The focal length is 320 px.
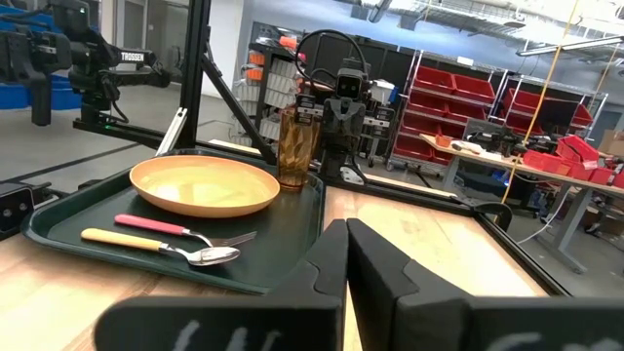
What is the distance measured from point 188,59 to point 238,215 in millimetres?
410

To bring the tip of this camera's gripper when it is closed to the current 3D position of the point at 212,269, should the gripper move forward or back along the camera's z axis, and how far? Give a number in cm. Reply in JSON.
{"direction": "forward", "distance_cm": 26.2}

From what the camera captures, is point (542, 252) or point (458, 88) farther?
point (458, 88)

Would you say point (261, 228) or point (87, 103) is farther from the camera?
point (87, 103)

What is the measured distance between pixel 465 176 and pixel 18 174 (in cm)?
351.2

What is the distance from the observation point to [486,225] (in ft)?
2.299

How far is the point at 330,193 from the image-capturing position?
71.0 centimetres

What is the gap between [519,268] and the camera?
545 mm

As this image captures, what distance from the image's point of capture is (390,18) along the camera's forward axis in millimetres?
4848

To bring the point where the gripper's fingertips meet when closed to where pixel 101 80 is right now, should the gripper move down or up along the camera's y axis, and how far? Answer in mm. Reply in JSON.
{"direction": "up", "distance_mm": 236}

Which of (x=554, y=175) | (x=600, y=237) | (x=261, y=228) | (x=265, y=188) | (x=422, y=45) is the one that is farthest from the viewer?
(x=422, y=45)

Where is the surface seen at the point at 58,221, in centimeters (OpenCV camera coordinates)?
(-31.8, 5.6, 39.0)

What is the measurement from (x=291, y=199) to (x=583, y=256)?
3375 millimetres

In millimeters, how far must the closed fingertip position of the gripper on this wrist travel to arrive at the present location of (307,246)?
372

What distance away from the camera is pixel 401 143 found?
385.1 cm

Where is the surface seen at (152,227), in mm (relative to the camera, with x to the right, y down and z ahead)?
(-212, 67, 415)

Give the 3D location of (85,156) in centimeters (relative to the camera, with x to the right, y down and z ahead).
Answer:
(-187.7, -16.8, 257.3)

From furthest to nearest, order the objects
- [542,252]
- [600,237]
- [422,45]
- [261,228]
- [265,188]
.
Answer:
[422,45]
[600,237]
[542,252]
[265,188]
[261,228]

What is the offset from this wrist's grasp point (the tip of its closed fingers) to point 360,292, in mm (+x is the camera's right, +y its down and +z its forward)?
(2, 12, -25)

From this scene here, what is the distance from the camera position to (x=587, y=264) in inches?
104.71

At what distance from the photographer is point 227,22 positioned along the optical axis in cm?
492.4

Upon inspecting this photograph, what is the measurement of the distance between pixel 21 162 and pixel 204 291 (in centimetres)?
275.3

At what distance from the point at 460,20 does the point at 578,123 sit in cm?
215.4

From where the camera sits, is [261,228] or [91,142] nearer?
[261,228]

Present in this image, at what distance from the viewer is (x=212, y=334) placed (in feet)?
0.118

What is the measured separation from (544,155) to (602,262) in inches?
51.25

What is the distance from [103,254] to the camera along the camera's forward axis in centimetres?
33.0
